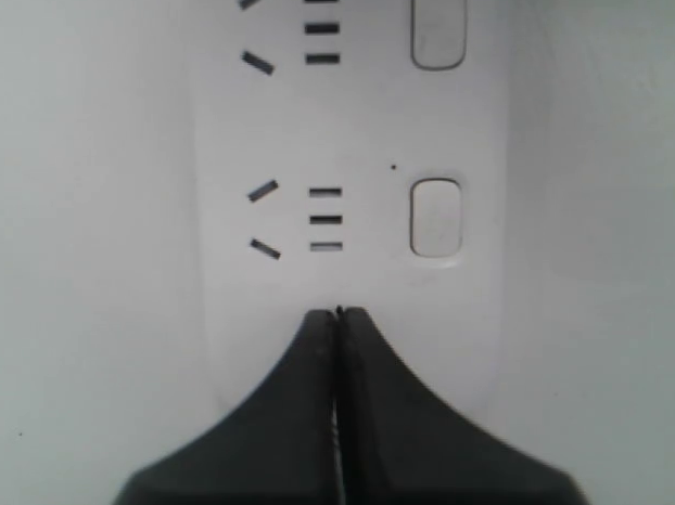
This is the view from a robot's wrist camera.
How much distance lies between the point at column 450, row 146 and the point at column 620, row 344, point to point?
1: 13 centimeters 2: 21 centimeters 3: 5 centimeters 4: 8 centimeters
4

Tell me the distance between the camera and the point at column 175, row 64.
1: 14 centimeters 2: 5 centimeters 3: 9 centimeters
1

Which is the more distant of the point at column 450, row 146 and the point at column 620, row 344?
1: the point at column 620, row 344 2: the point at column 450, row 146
1

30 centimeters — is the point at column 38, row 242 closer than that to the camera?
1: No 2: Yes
2

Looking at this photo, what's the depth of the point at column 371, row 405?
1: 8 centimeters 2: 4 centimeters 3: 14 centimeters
1

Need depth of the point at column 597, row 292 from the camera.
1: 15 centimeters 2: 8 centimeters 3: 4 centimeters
1

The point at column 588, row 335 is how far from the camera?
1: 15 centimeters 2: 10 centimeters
1

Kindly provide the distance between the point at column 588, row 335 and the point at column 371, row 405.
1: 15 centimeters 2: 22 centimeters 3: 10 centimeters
3

